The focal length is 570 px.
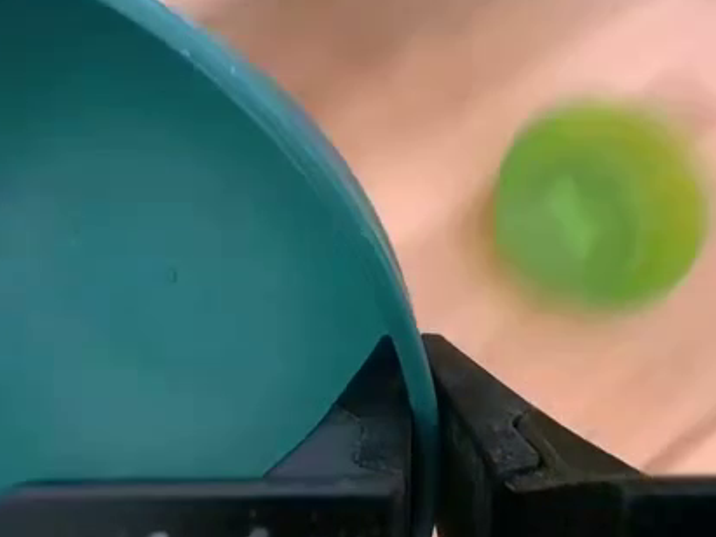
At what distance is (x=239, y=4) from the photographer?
0.368 meters

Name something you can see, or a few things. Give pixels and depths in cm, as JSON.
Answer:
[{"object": "teal bowl", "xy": [32, 283], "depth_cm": 13.0}]

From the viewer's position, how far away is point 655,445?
32.9 cm

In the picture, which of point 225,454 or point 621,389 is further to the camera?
point 621,389

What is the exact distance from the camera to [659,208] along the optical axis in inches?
13.13

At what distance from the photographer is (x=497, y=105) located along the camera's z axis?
1.188 feet

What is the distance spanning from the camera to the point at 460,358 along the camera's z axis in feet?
0.309

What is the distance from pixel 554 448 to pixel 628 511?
29mm

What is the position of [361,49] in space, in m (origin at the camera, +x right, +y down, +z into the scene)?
(0.002, -0.142, 0.366)

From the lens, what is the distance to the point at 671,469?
327mm

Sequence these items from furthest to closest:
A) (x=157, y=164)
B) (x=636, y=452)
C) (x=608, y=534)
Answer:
(x=636, y=452)
(x=157, y=164)
(x=608, y=534)

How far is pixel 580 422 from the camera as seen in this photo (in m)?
0.330

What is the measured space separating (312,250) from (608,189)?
29.3cm

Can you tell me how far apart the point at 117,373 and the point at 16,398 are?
0.084ft

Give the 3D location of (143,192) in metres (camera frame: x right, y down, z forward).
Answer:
(-0.044, -0.016, 0.117)

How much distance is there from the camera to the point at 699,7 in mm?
378

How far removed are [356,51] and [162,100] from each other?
284mm

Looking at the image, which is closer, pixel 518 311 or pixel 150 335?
pixel 150 335
